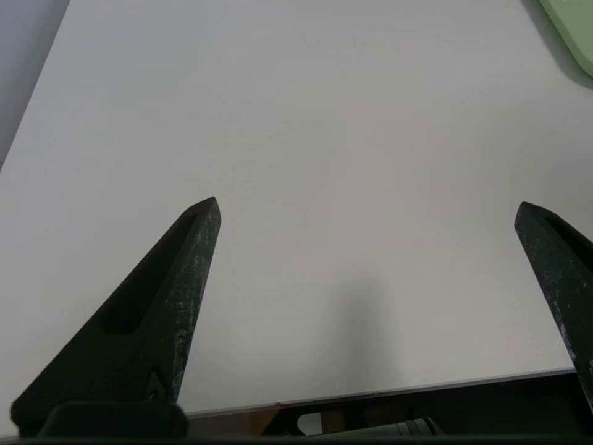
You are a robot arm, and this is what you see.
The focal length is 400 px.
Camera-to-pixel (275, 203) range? Approximately 9.9 inches
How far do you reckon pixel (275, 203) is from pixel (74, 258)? Approximately 5.0 inches
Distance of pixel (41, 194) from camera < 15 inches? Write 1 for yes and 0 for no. 1
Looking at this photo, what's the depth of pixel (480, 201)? Approximately 9.0 inches
